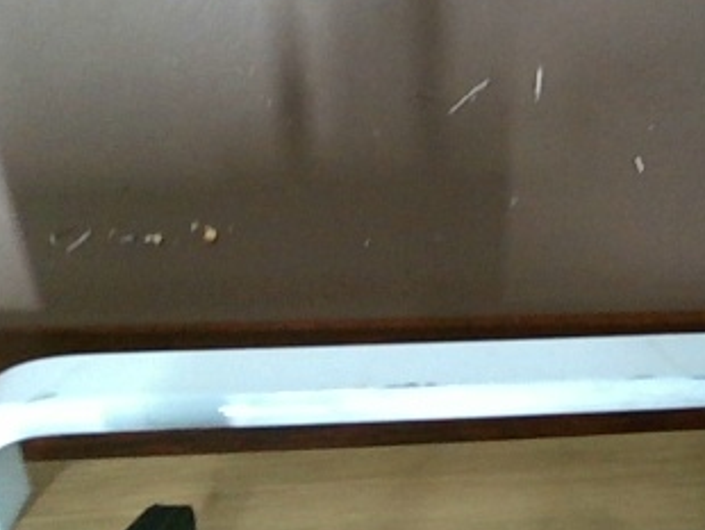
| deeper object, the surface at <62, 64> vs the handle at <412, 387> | the surface at <62, 64> |
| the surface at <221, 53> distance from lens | 28.1 cm |
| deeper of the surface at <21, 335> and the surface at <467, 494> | the surface at <21, 335> |
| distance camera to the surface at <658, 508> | 17.9 cm |
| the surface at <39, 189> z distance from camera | 31.2 cm |
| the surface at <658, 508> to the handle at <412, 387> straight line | 6.1 cm |
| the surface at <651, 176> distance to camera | 29.5 cm |
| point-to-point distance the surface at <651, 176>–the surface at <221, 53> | 14.9 cm |
